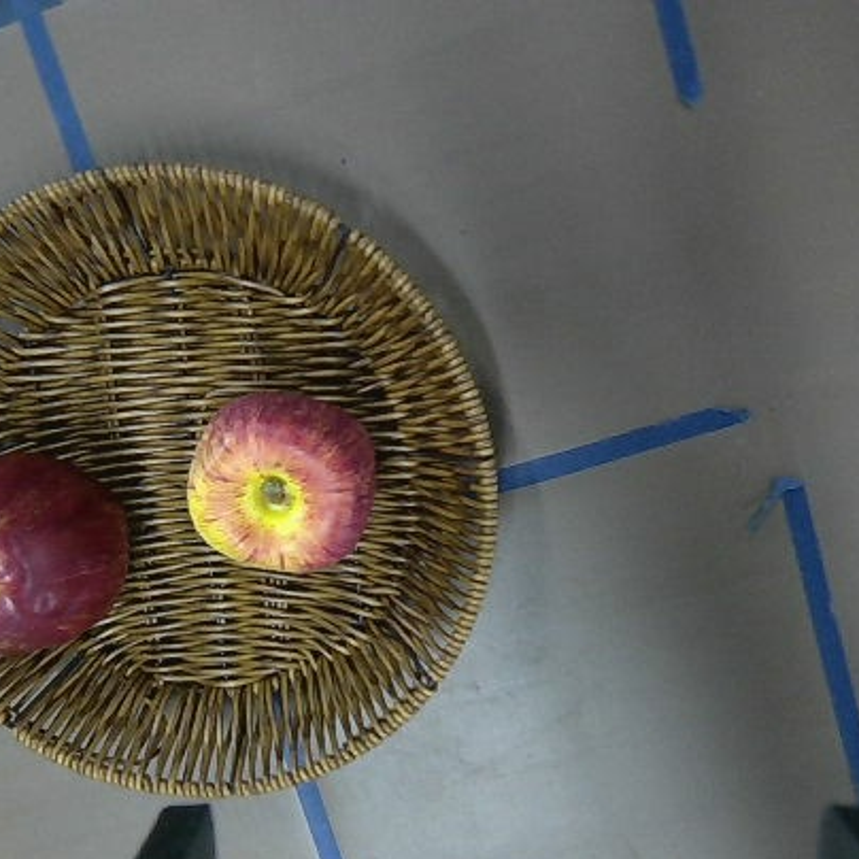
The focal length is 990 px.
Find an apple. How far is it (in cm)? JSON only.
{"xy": [283, 468], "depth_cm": 36.4}
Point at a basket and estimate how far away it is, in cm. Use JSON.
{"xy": [126, 298], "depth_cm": 41.6}
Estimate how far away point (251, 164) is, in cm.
40.6
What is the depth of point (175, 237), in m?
0.400
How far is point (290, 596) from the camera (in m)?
0.440
